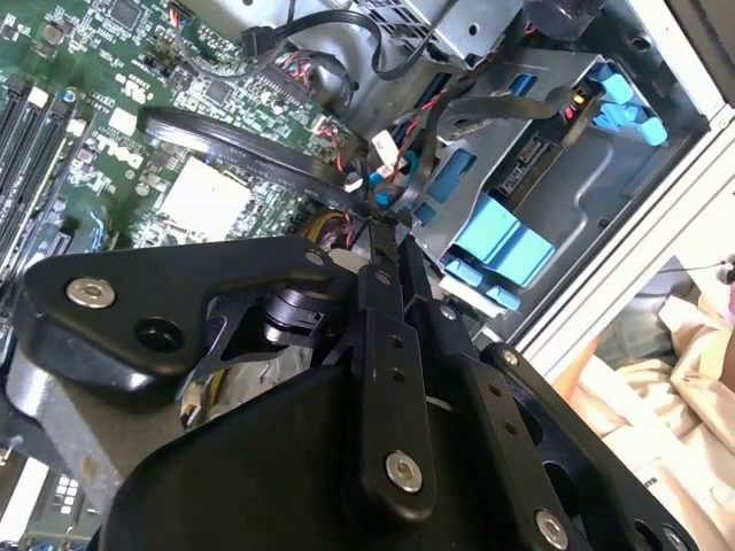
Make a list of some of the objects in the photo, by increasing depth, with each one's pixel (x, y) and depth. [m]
1. black flat cable: [272, 161], 0.149 m
2. blue plastic latch: [618, 91], 0.192 m
3. blue plastic latch: [463, 271], 0.214 m
4. blue plastic latch: [493, 235], 0.214 m
5. black flat cable: [423, 175], 0.221 m
6. blue plastic latch: [497, 294], 0.228 m
7. blue plastic latch: [612, 117], 0.230 m
8. black flat cable: [256, 40], 0.241 m
9. green circuit board: [77, 173], 0.271 m
10. beige cloth: [673, 427], 0.725 m

